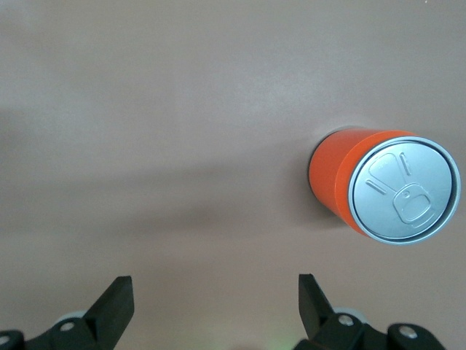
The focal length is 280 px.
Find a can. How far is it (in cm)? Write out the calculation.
Position in the image: (390, 182)
Edge pixels: (363, 234), (404, 131)
Size in the image = sqrt((404 - 363)**2 + (234 - 131)**2) = 111 px
Real size ~ 16.3 cm
Distance from the camera = focal length * real size / size in the image = 280 * 16.3 / 111 = 41.1 cm
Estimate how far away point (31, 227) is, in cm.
64.2
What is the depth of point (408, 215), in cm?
42.0
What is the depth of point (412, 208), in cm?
41.8
